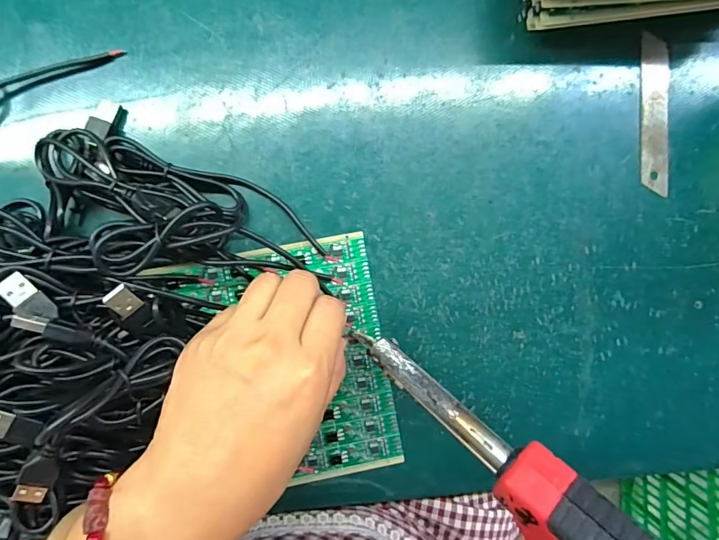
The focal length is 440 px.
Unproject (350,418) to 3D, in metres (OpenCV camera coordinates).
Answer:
(-0.005, 0.090, 0.268)

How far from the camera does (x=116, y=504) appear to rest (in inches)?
7.37

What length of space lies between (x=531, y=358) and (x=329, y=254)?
5.58 inches

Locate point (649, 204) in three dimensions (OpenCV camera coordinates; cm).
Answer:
(18.3, -4.1, 27.9)

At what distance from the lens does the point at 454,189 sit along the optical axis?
273 millimetres

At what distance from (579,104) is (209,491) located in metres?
0.29

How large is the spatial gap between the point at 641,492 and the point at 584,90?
1.05 metres

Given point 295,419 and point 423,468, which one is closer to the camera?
point 295,419

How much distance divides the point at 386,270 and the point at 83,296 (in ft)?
0.53

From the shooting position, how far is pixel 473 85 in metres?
0.27

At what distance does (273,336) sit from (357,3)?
206 millimetres

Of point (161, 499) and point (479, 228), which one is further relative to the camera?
point (479, 228)

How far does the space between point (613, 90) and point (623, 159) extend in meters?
0.04

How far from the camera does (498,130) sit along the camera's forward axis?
0.898 feet

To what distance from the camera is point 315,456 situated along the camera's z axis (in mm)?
266

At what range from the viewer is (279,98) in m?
0.27

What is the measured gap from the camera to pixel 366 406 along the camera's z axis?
26.9 centimetres

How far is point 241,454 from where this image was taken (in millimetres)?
184

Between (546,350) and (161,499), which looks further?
(546,350)

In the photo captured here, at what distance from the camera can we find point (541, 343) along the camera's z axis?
276 mm

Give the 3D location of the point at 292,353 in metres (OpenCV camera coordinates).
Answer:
(-0.030, 0.037, 0.193)
